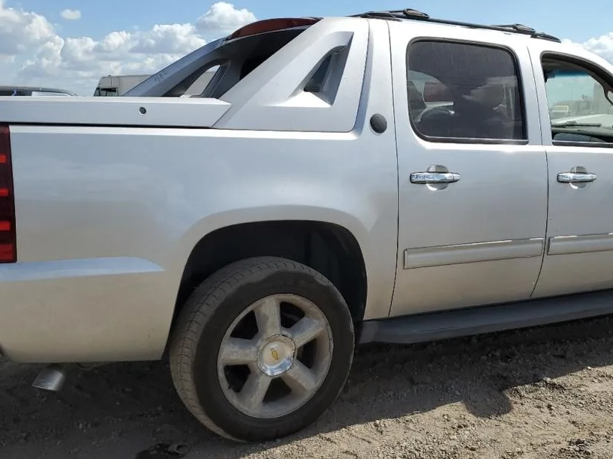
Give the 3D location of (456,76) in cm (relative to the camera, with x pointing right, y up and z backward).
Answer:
(75, 77, -386)

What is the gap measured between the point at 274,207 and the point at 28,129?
97 centimetres

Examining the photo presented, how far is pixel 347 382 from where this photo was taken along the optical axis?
4.10 metres

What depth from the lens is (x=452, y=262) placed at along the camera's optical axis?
145 inches

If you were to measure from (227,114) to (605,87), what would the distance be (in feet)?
8.14

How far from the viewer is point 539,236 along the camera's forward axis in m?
3.90

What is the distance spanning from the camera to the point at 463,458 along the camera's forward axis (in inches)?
127

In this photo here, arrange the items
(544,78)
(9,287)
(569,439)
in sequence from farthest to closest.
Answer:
(544,78) > (569,439) > (9,287)

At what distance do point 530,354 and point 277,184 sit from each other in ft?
7.10

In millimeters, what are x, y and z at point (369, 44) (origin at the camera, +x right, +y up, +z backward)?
(293, 860, -3595)

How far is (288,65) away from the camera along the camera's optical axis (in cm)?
342

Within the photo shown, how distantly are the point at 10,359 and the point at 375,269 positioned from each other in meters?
1.58

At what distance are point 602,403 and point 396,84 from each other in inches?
74.8

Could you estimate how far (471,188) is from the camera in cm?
365

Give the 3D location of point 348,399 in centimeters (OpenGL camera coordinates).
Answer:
(22, -87, -388)

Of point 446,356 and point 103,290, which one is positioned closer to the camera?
point 103,290

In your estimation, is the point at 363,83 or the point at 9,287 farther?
the point at 363,83

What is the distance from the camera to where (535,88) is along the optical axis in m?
4.04

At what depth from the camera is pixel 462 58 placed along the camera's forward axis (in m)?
3.91

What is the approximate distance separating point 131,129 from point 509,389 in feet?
7.70

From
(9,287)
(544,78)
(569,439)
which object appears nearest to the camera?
(9,287)

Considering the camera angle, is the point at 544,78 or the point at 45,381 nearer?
the point at 45,381

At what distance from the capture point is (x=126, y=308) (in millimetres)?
3009
